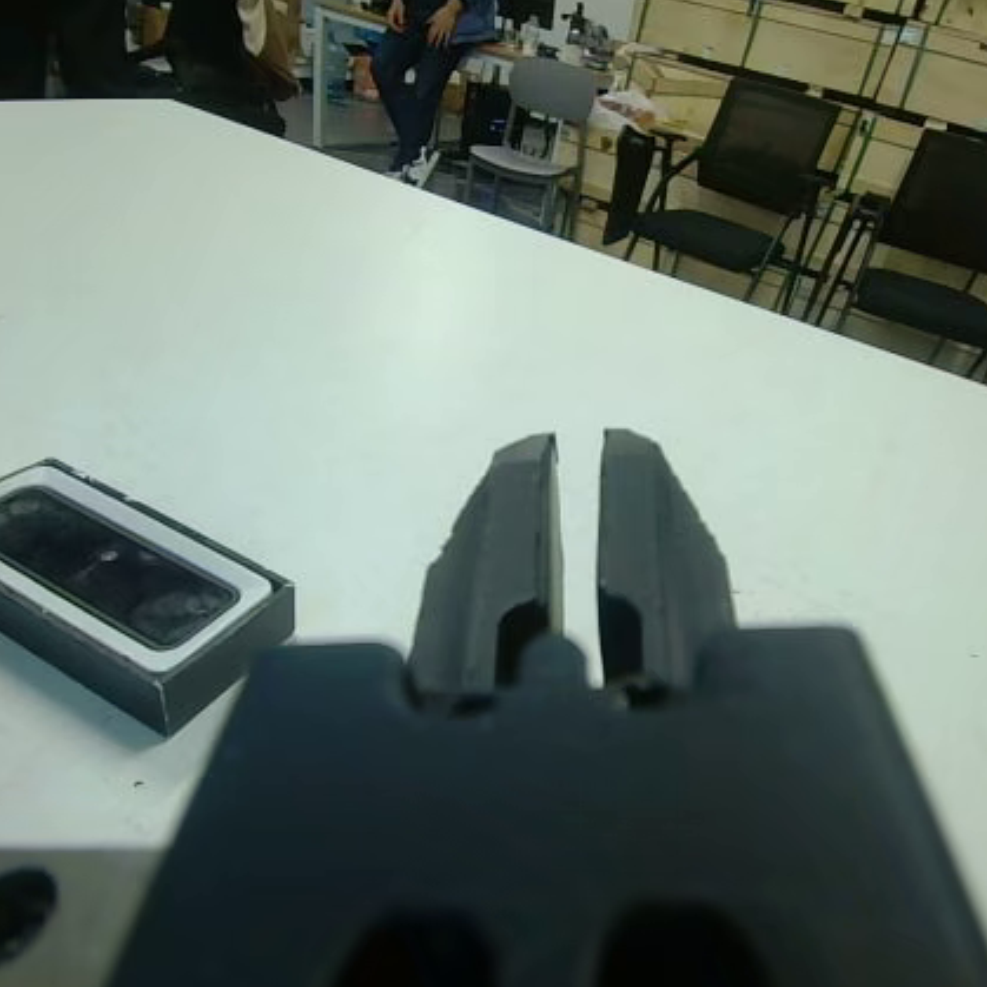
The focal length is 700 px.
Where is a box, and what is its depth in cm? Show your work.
Pixel: (57, 519)
Endpoints: (45, 661), (143, 506)
Size in pixels = sqrt((143 - 45)^2 + (661 - 506)^2) = 183 px
Actual size ≈ 5.4 cm
Distance = focal length * actual size / size in pixels = 700 * 5.4 / 183 = 20.7 cm
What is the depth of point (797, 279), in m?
2.81
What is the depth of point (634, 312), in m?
0.57
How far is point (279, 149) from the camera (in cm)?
74.7
